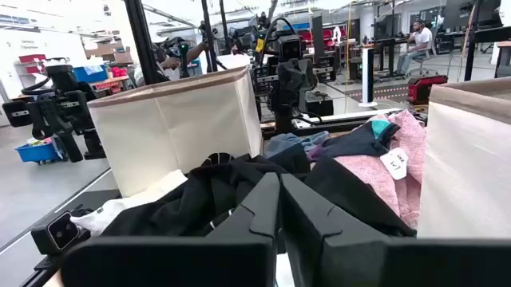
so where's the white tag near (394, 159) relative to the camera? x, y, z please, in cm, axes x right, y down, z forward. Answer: (22.3, 2.4, 40.2)
